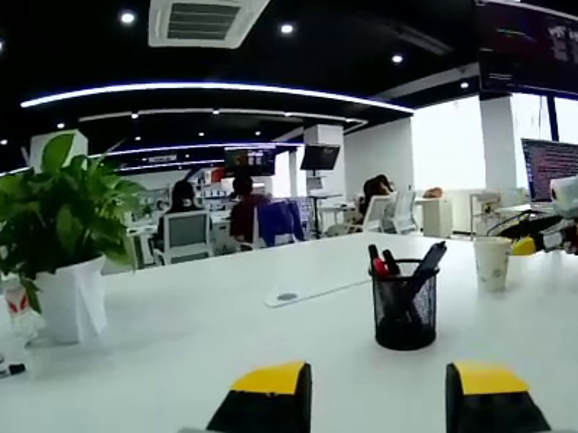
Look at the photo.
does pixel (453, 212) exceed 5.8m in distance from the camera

no

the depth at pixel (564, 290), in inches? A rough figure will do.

Estimated at 14in.

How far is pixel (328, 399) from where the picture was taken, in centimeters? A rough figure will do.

Looks like 26cm.

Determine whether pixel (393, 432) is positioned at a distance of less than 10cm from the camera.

no

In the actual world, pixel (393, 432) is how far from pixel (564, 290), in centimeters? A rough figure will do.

Straight line: 44cm.

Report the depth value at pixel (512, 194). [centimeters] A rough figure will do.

Looks like 363cm.

